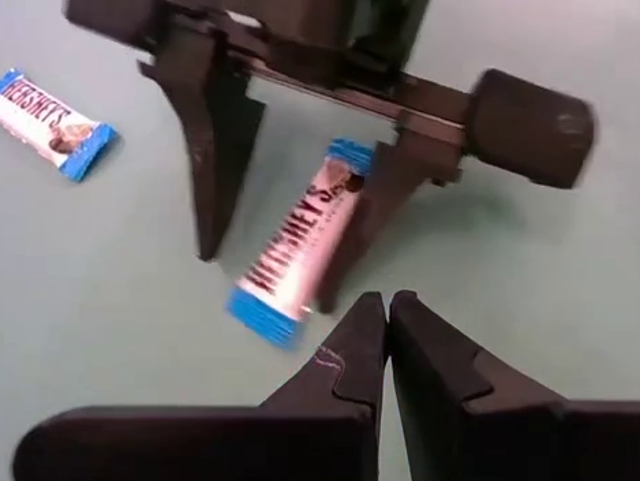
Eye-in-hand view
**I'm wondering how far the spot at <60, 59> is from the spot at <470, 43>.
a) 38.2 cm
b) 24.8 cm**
b

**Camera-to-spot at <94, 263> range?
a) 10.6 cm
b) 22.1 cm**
b

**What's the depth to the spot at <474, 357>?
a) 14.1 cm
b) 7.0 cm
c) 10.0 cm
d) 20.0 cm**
b

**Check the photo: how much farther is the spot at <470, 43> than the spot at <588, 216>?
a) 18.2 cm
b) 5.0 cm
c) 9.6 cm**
b

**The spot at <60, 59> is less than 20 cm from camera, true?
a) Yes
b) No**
b

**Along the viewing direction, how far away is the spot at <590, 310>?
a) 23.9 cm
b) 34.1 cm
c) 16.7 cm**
c

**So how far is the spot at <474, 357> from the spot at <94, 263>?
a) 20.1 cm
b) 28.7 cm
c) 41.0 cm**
a

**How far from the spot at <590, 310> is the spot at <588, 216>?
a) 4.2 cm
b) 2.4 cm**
a

